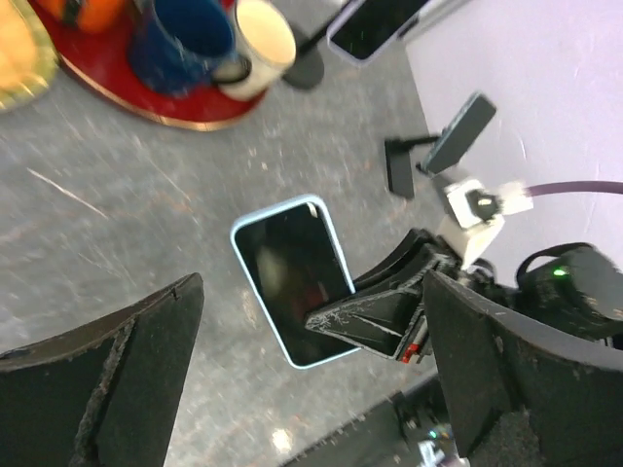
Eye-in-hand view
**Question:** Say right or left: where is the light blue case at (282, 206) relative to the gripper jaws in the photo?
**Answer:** left

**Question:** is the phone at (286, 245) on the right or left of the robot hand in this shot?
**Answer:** left

